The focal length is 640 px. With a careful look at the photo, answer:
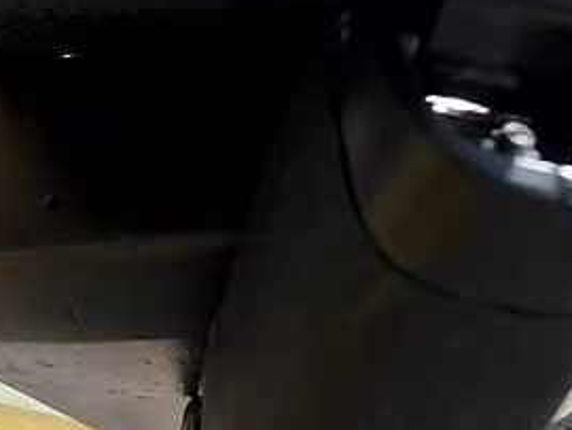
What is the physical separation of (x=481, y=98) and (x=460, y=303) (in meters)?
0.021

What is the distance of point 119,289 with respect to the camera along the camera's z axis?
3.32 inches

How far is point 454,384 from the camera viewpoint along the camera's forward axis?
0.070 meters

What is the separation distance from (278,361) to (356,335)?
0.039 feet

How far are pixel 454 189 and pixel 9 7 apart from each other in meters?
0.048

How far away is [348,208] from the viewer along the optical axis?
6.5 centimetres

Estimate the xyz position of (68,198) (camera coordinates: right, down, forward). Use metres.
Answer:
(-0.030, -0.002, 0.085)

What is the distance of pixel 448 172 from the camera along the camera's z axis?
5.9cm

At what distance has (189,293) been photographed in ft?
0.275

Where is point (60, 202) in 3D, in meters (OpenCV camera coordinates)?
(-0.031, -0.002, 0.085)

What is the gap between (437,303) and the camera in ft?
0.211

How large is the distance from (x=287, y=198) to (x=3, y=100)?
5.0 cm

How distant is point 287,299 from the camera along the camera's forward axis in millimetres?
74

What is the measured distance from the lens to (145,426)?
111 mm

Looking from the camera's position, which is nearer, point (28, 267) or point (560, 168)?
point (560, 168)

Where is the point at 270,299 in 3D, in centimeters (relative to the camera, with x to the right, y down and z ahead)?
(-0.2, 1.0, 7.5)

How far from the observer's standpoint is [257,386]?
0.265ft

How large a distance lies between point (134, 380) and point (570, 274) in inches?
2.54
